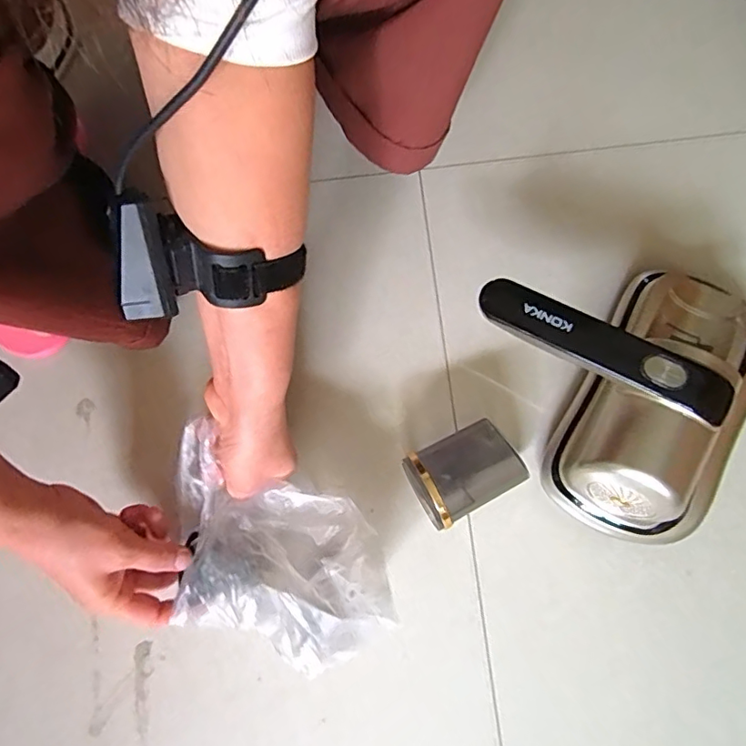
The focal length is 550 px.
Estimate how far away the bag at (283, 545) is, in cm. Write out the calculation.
Opposite edges: (185, 428), (394, 623)
Actual size ≈ 21.3 cm
Size in the image = √((394 - 185)² + (623 - 428)²) = 286 px
Distance = focal length × actual size / size in the image = 550 × 21.3 / 286 = 41.0 cm
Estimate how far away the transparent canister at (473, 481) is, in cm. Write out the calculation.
Opposite edges: (417, 497), (509, 443)
Actual size ≈ 8.8 cm
Size in the image = √((509 - 417)² + (497 - 443)²) = 107 px
Distance = focal length × actual size / size in the image = 550 × 8.8 / 107 = 45.2 cm
